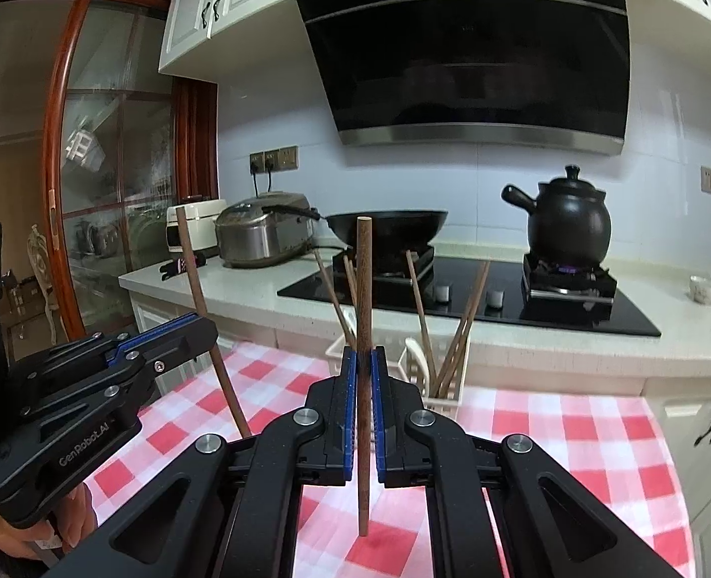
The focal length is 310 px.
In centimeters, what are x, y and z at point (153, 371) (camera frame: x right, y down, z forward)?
(-9.1, 3.8, 11.5)

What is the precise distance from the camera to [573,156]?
2.394ft

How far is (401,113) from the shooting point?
31.57 inches

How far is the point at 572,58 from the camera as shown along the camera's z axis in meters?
0.47

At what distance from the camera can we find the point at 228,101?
3.929ft

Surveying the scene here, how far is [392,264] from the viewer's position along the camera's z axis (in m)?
0.72

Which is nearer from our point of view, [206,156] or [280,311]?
[280,311]

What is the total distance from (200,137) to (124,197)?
47.9 cm

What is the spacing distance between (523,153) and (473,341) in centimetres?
71.0

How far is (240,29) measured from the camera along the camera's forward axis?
71.9cm

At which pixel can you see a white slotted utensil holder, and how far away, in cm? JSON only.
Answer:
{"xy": [440, 376], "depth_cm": 34.2}

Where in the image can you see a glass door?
[109,175]

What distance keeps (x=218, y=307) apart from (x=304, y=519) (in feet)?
1.71

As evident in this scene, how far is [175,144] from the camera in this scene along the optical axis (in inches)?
46.92

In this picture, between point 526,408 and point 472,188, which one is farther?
point 472,188

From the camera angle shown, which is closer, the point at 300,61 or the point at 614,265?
the point at 614,265

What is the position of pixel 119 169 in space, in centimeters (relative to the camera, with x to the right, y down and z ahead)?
(-101.2, -49.9, 96.4)

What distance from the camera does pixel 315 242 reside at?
116.3 cm

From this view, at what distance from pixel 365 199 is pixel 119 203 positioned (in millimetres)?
1057
